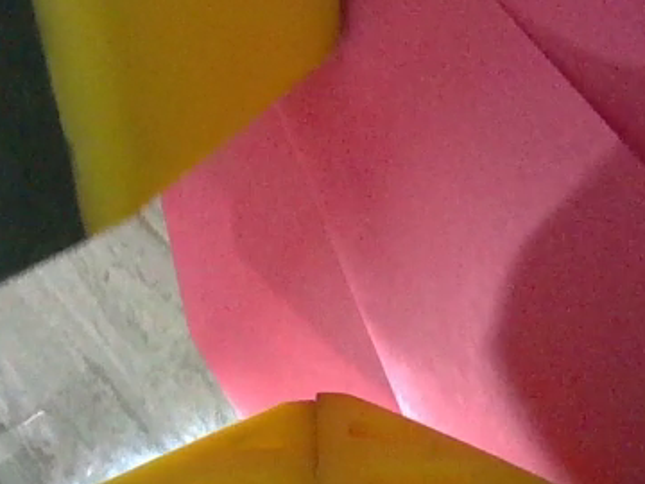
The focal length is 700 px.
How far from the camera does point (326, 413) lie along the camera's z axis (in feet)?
0.287

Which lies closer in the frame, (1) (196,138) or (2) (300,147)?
(1) (196,138)

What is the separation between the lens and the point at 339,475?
2.86 inches

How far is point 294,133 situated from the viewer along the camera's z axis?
0.099 m

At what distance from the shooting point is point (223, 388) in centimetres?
13.6

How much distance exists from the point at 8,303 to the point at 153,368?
7.3 cm

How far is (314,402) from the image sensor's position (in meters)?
0.091

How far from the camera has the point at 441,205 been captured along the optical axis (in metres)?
0.086

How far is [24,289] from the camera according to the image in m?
0.190

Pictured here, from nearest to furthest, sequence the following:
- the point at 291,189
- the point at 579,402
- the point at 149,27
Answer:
the point at 149,27 < the point at 579,402 < the point at 291,189

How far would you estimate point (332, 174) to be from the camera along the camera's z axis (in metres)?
0.097

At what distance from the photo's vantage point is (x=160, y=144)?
0.066m

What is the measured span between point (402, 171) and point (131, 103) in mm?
38

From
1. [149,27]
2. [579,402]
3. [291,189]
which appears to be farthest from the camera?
[291,189]

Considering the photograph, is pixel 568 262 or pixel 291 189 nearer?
pixel 568 262

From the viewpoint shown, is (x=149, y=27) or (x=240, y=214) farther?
(x=240, y=214)

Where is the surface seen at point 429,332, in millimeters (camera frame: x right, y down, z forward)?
(14, 12, 96)

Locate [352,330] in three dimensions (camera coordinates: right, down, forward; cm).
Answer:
(0.4, 1.3, 10.6)

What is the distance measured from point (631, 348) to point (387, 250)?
0.106ft

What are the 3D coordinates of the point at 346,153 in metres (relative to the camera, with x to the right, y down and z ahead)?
(0.003, -0.012, 0.094)

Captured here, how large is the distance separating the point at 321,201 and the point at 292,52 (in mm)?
27
